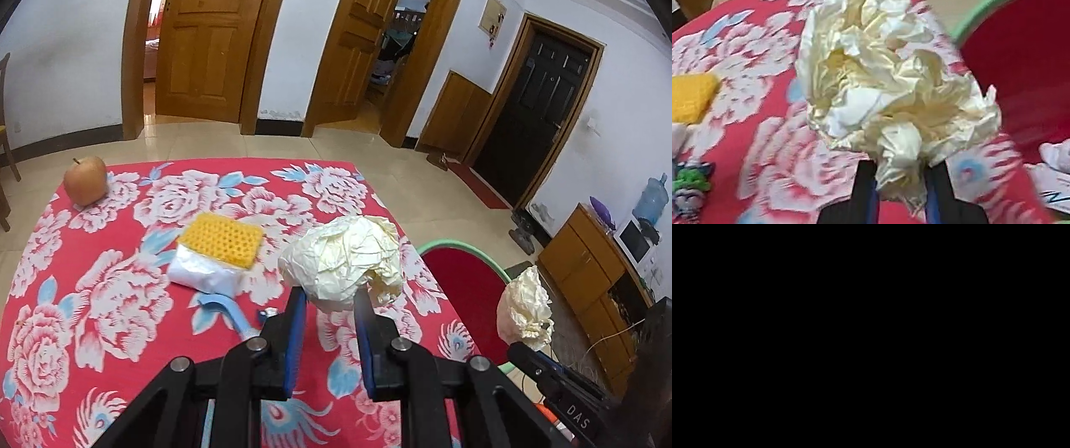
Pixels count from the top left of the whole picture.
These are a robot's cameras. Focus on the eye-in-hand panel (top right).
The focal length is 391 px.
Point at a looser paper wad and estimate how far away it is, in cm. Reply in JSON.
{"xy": [891, 70], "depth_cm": 11.7}
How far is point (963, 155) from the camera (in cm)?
21.4
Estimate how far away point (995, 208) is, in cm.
18.5
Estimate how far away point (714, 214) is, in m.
0.24
